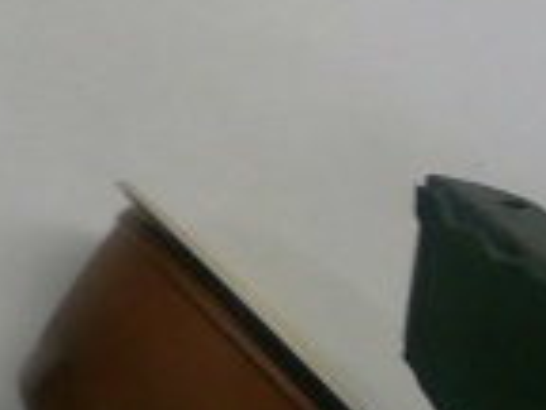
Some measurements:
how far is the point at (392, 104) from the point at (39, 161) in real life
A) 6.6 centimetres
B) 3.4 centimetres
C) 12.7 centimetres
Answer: A
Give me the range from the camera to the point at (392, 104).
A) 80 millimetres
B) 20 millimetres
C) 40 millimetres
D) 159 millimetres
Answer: D
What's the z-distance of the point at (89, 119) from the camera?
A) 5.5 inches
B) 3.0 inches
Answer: A
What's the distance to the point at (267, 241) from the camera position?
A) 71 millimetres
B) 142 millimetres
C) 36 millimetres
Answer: B
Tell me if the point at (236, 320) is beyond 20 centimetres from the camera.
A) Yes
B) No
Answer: B
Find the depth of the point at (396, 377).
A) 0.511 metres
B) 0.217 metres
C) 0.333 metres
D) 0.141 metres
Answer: D
